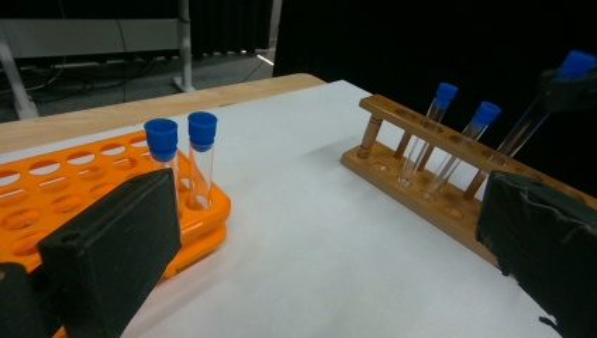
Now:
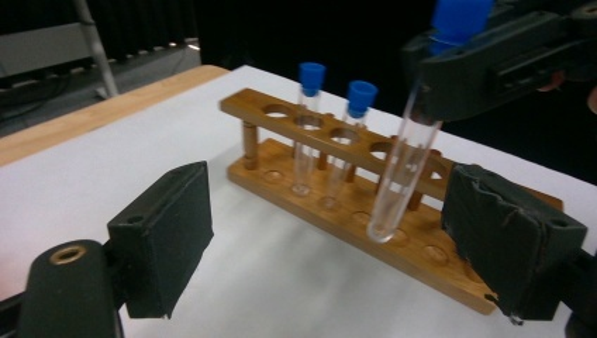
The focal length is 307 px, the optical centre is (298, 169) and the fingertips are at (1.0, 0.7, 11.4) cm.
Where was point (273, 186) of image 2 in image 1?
[380, 174]
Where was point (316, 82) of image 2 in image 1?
[448, 97]
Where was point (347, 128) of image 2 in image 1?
[461, 137]
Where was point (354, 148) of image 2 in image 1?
[470, 151]
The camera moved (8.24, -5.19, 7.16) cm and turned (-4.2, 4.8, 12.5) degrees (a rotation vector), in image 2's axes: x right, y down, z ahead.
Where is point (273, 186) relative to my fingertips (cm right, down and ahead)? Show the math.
Same point in image 1: (380, 174)
Lens distortion: small
Corrected for the turn = (380, 174) rotated by (4.2, -4.8, -12.5) degrees = (350, 137)
Shift in x = 350 − 273 = 77 px
Pixels from centre = 350 − 298 = 52 px
Depth = (focal length × move right − pixels from centre × move ahead) / shift = (307 × 8.24 − 52 × 7.16) / 77 = (2529.68 − 372.32) / 77 = 2157.36 / 77 = 28.0 cm
Right of the camera = (x − centre x) × depth / focal length = (273 − 298) × 28.0 / 307 = -2.3 cm
Down from the camera = (y − centre y) × depth / focal length = (186 − 169) × 28.0 / 307 = 1.6 cm
Offset = (right, down, depth) − fingertips = (-2.3, 1.6, 28.0) − (1.0, 0.7, 11.4) = (-3.3, 0.9, 16.6) cm
Would the fingertips close on that exact spot? no
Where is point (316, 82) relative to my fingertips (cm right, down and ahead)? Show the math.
Same point in image 1: (448, 97)
Lens distortion: small
Corrected for the turn = (448, 97) rotated by (4.2, -4.8, -12.5) degrees = (400, 48)
Shift in x = 400 − 316 = 84 px
Pixels from centre = 400 − 298 = 102 px
Depth = (focal length × move right − pixels from centre × move ahead) / shift = (307 × 8.24 − 102 × 7.16) / 84 = (2529.68 − 730.32) / 84 = 1799.36 / 84 = 21.4 cm
Right of the camera = (x − centre x) × depth / focal length = (316 − 298) × 21.4 / 307 = 1.3 cm
Down from the camera = (y − centre y) × depth / focal length = (82 − 169) × 21.4 / 307 = -6.1 cm
Offset = (right, down, depth) − fingertips = (1.3, -6.1, 21.4) − (1.0, 0.7, 11.4) = (0.3, -6.8, 10.0) cm
Would the fingertips close on that exact spot? no
